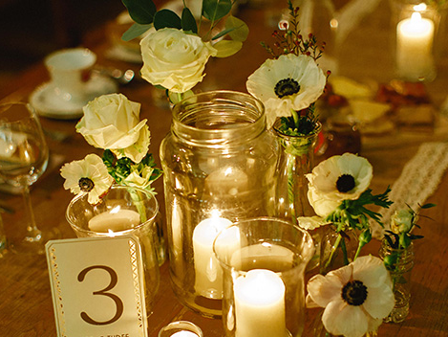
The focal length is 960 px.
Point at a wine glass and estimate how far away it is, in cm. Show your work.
Pixel: (19, 160)
Edges: (10, 102), (38, 252)
Span in pixels = sqrt((38 - 10)^2 + (252 - 102)^2) = 153 px
Actual span: about 18.8 cm
Distance from the camera = focal length * actual span / span in pixels = 960 * 18.8 / 153 = 118.0 cm
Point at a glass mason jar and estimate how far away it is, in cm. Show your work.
Pixel: (212, 185)
Edges: (189, 307), (229, 91)
Span in pixels = sqrt((229 - 189)^2 + (307 - 91)^2) = 220 px
Actual span: about 24.0 cm
Distance from the camera = focal length * actual span / span in pixels = 960 * 24.0 / 220 = 104.7 cm
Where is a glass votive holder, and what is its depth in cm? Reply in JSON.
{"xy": [264, 288], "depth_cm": 97.4}
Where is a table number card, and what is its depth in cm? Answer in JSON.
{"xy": [98, 297], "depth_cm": 102.4}
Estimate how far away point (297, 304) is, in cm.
98.2
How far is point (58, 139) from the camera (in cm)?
146.2
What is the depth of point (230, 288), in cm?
97.4
